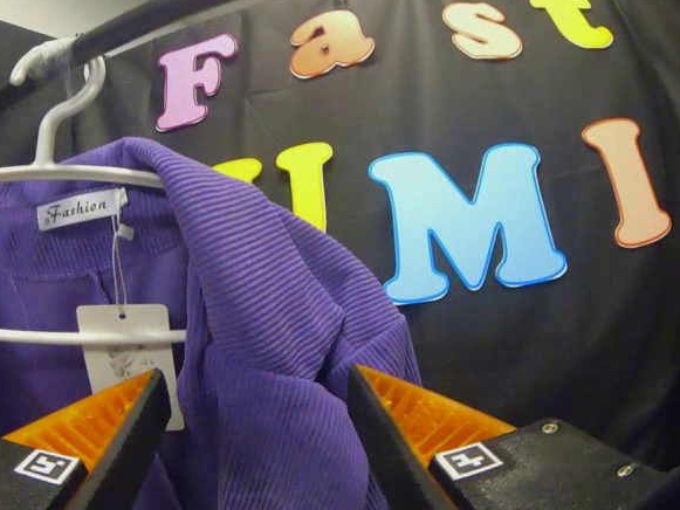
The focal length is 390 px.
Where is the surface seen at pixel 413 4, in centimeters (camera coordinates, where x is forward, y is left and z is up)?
(75.6, -23.7, 70.8)

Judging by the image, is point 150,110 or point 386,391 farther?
point 150,110

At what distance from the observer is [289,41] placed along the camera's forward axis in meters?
0.83

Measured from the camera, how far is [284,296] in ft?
0.57

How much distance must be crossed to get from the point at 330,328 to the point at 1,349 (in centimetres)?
19.5

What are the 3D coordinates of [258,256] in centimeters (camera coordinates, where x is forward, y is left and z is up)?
(16.9, 3.7, -0.1)

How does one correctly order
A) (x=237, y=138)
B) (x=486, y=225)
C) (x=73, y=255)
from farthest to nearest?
(x=237, y=138)
(x=486, y=225)
(x=73, y=255)

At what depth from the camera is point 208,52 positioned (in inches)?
34.60

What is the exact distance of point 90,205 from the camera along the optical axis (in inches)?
6.26

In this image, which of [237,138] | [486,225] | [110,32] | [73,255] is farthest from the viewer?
[237,138]

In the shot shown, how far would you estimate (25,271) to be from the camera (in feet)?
0.51

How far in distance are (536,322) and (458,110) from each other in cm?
47.7

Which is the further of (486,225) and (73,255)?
(486,225)

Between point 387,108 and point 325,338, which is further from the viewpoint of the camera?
point 387,108

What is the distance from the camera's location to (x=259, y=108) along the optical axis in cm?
80.9

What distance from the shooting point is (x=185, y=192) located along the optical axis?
0.15m

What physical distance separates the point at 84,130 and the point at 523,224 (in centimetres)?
119.1

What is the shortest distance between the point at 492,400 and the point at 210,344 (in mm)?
578

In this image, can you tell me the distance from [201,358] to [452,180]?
60.1 cm

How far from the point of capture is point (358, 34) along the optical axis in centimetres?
77.9

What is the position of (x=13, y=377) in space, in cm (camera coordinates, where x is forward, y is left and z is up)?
(15.4, 18.8, -9.8)

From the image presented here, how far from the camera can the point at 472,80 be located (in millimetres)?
687

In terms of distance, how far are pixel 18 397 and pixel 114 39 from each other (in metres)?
0.25
